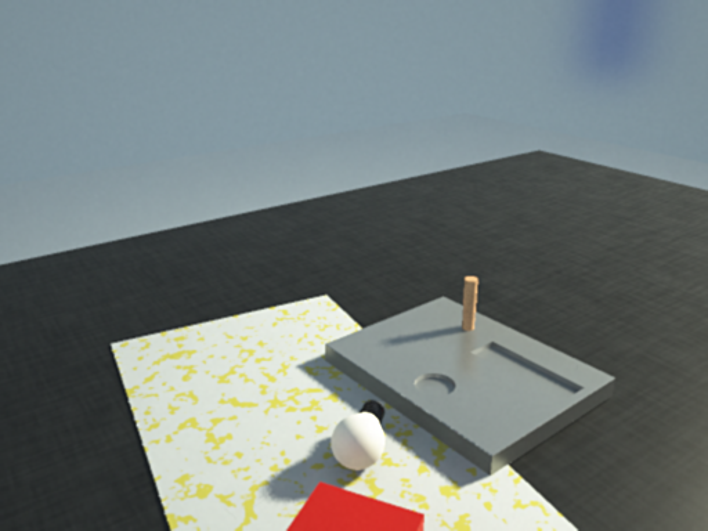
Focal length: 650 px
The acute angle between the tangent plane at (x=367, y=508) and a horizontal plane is 0°.
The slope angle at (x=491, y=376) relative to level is 0°.
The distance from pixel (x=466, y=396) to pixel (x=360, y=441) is 10 cm.
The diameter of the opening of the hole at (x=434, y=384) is 3 cm.
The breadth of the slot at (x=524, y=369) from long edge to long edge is 3 cm.
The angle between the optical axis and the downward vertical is 67°.
